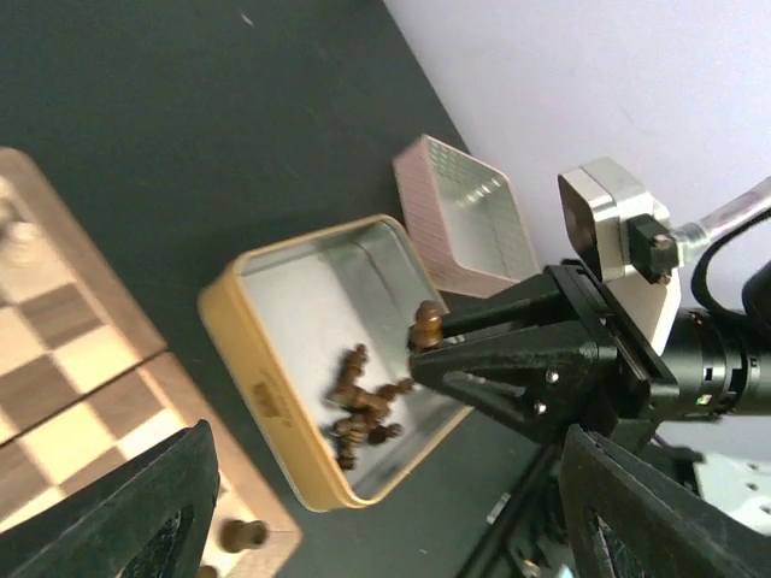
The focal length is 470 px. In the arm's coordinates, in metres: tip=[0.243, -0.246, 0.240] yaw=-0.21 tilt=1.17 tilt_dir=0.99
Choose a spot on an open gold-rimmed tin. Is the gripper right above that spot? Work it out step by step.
Open gold-rimmed tin: at (254, 363)
Going straight down, the gripper lands at: (102, 540)
Gap right in the image ≈ 0.051 m
Gap up in the image ≈ 0.105 m
Image right, in the arm's axes = (cos(yaw), sin(yaw)) = (cos(-0.21), sin(-0.21)) = (0.978, -0.208)
Image up, in the arm's axes = (-sin(yaw), cos(yaw)) = (0.208, 0.978)
Move = gap right × image right + gap up × image up = 0.051 × (0.978, -0.208) + 0.105 × (0.208, 0.978) = (0.072, 0.092) m
New position = tip + move = (0.243, -0.246) + (0.072, 0.092) = (0.315, -0.154) m
Distance to move = √(0.072² + 0.092²) = 0.117 m
Lined up (within 0.02 m)? 0.117 ≥ 0.02, so no
